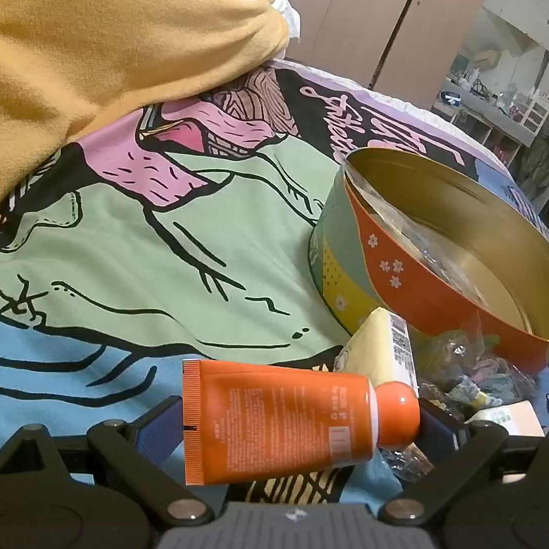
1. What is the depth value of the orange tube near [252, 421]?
120 mm
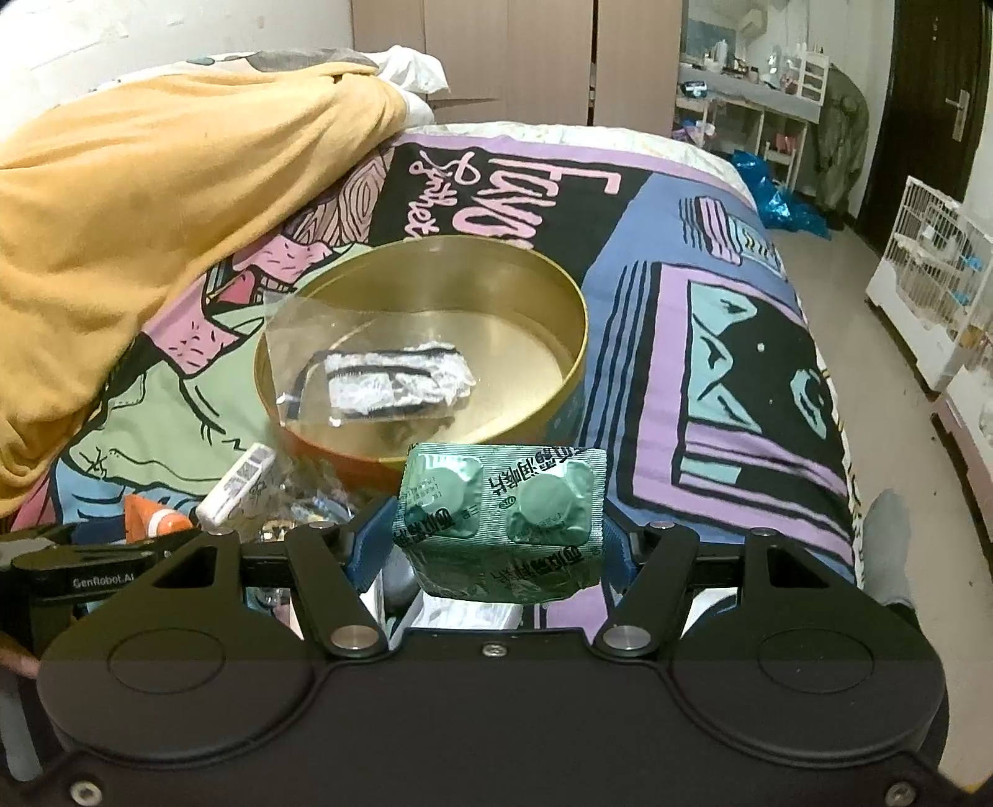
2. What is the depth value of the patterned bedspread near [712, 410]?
383 mm
